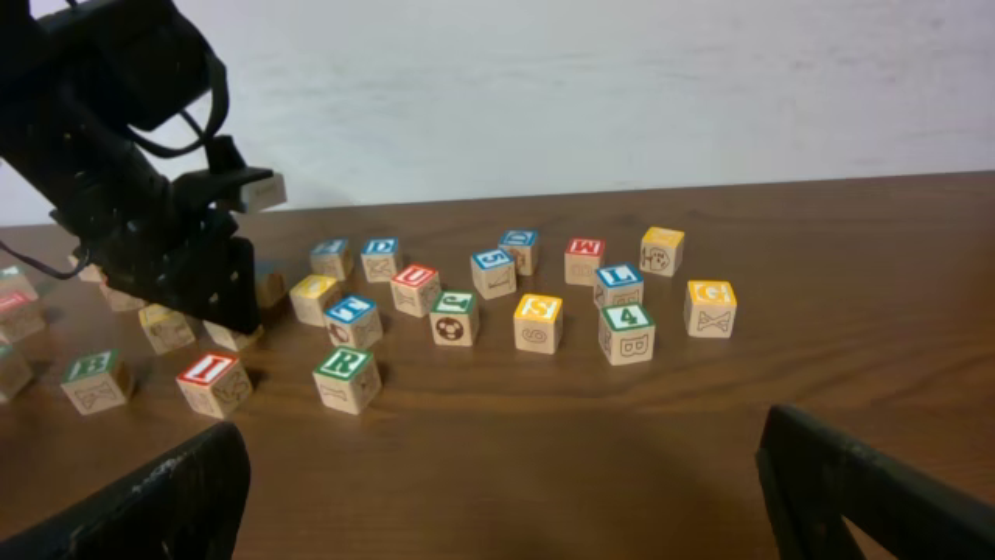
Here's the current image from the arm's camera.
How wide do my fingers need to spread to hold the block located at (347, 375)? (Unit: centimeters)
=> 4.6 centimeters
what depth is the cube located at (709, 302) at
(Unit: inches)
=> 14.0 inches
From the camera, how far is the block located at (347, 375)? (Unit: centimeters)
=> 31.9 centimeters
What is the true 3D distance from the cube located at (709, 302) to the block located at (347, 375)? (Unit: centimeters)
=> 25.2 centimeters
